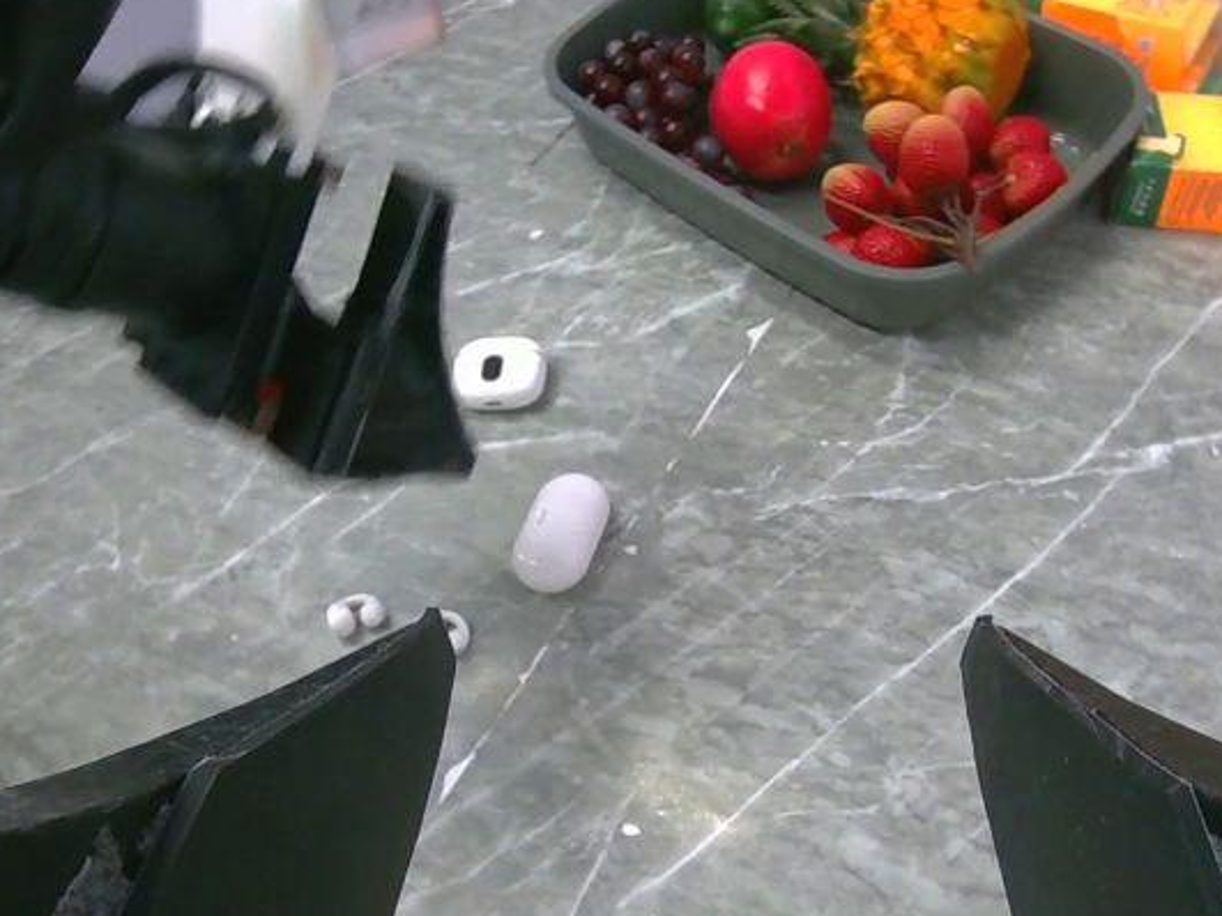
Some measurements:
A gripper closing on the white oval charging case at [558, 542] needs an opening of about 1.5 inches.
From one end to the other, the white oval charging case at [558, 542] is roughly 2.6 inches.
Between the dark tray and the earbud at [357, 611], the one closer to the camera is the earbud.
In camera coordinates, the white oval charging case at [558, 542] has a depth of 18.0 inches.
